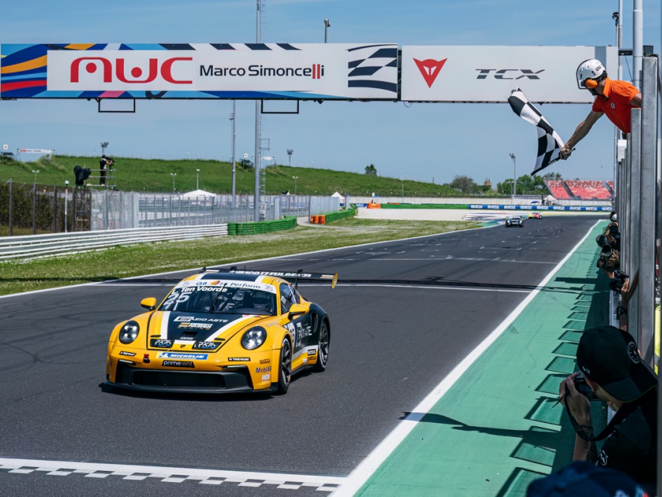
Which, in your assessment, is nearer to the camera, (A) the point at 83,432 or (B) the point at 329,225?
(A) the point at 83,432

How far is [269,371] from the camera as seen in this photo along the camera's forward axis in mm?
9390

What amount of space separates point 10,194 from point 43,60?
959 centimetres

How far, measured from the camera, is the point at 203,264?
30685mm

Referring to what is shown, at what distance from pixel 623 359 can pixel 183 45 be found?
20193 millimetres

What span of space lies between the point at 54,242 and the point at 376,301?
18.4 m

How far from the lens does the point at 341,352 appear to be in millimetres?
12405

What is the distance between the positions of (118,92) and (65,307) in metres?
7.16

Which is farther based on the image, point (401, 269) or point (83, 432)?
point (401, 269)

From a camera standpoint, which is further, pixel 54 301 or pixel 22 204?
pixel 22 204

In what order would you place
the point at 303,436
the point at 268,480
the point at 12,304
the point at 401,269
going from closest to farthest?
the point at 268,480 → the point at 303,436 → the point at 12,304 → the point at 401,269

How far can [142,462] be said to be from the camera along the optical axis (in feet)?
22.9

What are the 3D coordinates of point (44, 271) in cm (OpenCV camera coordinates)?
(-865, 69, 2738)

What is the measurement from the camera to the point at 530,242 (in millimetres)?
50610

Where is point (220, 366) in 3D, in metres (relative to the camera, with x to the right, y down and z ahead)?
(-1.12, 1.19, 9.18)

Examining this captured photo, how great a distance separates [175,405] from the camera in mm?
9125

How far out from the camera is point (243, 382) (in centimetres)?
921

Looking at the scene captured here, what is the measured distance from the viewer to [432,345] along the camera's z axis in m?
13.0

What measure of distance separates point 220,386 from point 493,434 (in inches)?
113

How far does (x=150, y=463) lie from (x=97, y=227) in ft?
114

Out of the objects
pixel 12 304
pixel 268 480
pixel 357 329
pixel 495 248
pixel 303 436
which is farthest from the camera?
pixel 495 248

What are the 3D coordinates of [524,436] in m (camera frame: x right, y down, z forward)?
(1.70, 1.64, 7.92)

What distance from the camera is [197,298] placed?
34.6 feet
